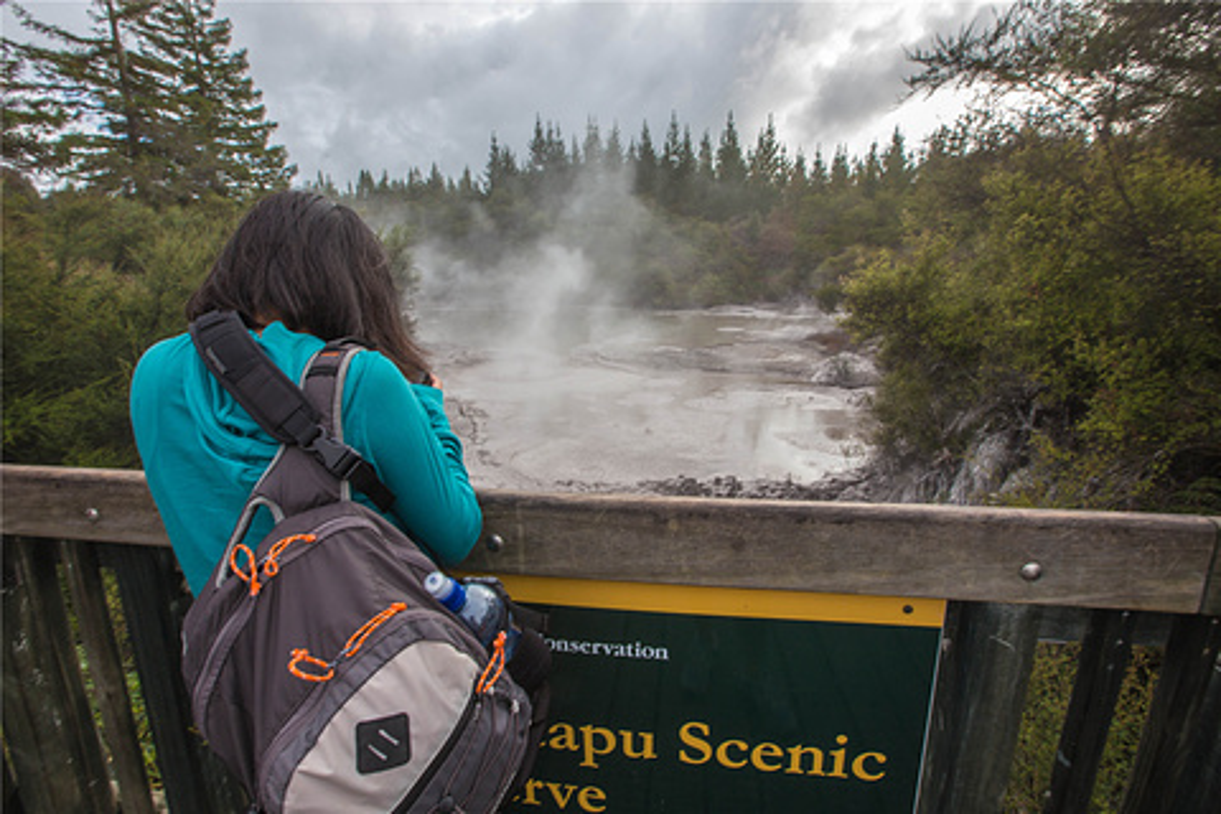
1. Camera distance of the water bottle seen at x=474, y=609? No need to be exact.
98 cm.
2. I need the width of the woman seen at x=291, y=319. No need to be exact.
44 cm.
